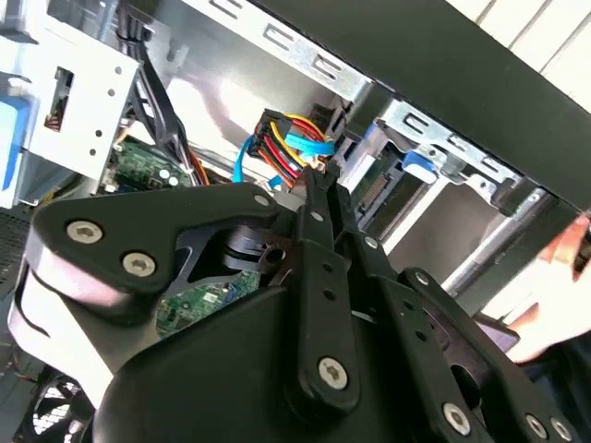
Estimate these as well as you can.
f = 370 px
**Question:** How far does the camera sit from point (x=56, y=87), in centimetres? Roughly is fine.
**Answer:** 15 centimetres.

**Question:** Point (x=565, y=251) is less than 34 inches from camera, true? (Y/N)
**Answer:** Y.

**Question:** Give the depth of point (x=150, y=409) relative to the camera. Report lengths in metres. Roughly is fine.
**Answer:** 0.05 metres.

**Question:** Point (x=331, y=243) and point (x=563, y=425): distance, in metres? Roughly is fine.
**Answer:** 0.07 metres.

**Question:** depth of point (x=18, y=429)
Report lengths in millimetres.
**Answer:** 301 millimetres.

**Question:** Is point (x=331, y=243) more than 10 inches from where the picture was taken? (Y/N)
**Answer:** N.

